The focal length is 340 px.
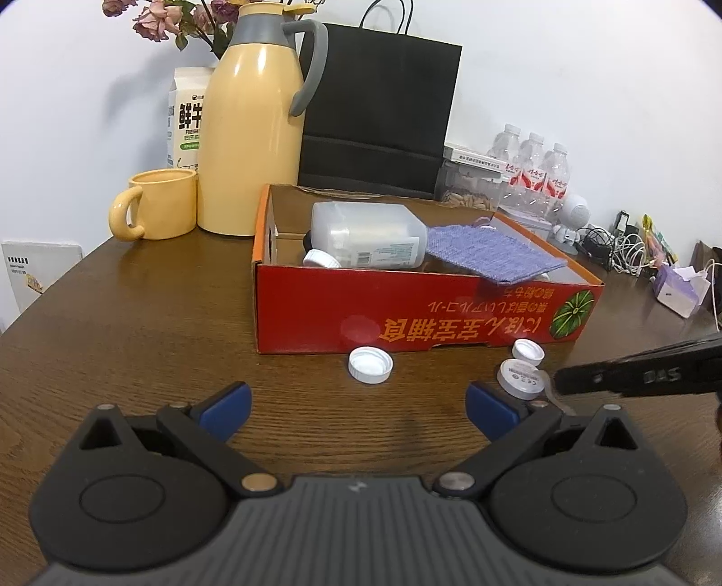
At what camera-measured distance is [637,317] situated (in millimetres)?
412

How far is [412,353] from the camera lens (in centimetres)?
25.8

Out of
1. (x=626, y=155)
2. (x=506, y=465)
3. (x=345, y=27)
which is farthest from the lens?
(x=626, y=155)

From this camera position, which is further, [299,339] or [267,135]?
[267,135]

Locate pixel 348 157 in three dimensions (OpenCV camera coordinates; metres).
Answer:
(-0.019, -0.230, 0.506)

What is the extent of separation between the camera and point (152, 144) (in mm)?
552

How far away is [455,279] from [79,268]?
38.9 centimetres

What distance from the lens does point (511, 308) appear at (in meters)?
0.256

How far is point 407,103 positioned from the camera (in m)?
0.463

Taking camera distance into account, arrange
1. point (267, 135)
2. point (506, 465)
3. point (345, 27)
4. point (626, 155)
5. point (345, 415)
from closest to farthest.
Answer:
point (506, 465)
point (345, 415)
point (267, 135)
point (345, 27)
point (626, 155)

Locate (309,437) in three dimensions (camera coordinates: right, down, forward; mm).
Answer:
(-28, 77, 178)

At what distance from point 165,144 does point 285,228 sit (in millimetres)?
410

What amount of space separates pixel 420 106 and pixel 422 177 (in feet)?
0.394

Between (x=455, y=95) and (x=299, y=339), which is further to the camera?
(x=455, y=95)

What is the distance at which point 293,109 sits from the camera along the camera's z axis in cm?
34.3

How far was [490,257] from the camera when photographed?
0.252 metres

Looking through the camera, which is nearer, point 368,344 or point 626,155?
point 368,344

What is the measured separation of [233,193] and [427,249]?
0.249 metres

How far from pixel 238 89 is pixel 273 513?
407 mm

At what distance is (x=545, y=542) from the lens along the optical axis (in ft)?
0.124

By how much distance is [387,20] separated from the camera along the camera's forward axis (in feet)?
1.531

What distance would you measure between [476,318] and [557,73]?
66.2 centimetres

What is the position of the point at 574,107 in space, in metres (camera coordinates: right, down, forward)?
(0.481, -0.434, 0.549)
